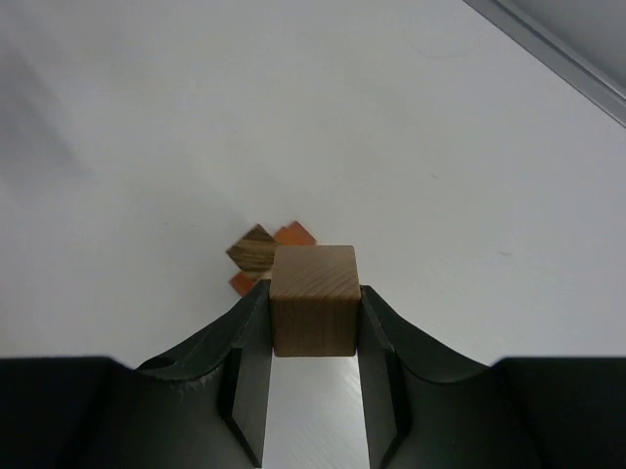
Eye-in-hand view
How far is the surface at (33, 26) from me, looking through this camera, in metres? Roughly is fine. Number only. 0.46
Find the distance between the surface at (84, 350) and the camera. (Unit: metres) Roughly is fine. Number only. 0.36
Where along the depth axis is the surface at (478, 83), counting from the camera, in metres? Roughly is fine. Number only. 0.43
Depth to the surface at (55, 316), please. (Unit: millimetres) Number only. 372
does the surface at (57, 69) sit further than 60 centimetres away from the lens No.
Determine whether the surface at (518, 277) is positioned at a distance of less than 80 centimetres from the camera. Yes.
